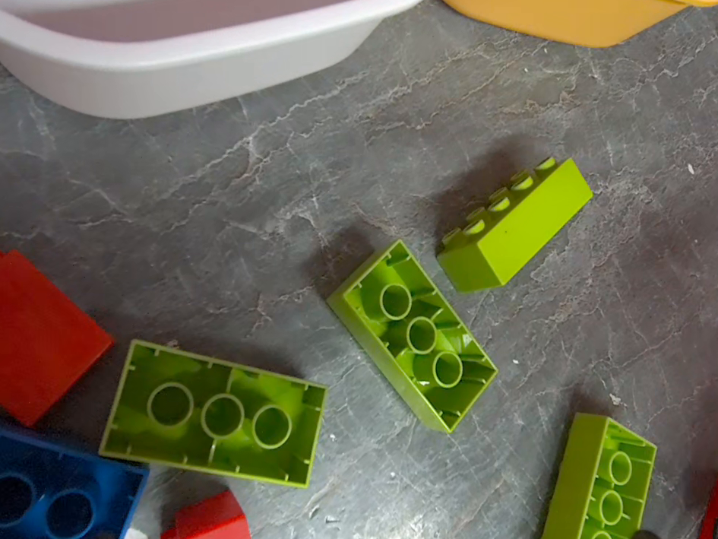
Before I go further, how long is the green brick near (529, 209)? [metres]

about 0.070 m

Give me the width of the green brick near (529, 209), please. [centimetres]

about 2.8 cm

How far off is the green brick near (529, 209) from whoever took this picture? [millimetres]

about 209 mm

